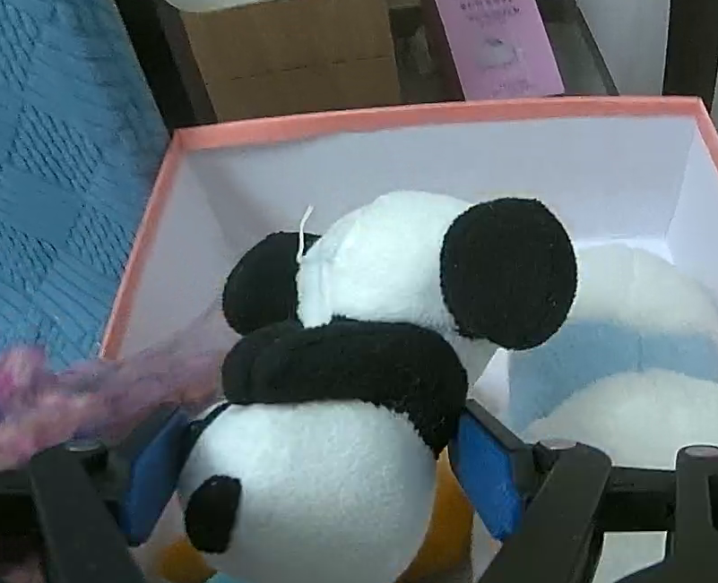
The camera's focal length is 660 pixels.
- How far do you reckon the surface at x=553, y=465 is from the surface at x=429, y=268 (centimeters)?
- 5.0 centimeters.
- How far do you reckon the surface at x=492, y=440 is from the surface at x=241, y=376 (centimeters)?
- 4.5 centimeters.
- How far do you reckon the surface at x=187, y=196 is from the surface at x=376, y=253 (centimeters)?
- 25.4 centimeters.
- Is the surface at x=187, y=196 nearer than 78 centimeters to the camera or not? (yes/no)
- Yes.
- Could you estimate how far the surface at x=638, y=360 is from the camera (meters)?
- 0.238 meters.
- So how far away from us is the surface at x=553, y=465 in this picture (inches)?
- 3.7 inches.
